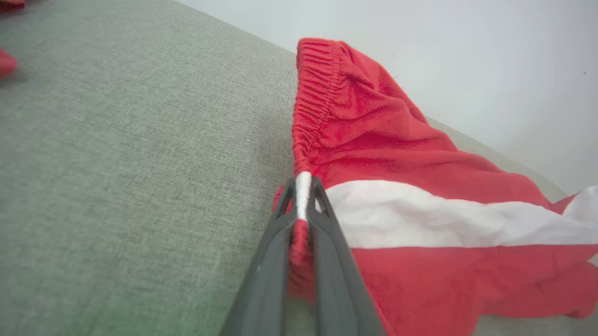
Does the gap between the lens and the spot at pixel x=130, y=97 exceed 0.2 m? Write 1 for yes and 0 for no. 0
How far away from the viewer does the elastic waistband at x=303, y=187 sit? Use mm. 90
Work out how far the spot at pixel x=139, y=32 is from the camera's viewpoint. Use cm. 18.2
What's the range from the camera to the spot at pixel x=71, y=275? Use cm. 7.7
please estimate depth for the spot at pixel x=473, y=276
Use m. 0.122
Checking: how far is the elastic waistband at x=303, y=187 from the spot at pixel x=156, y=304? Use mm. 71
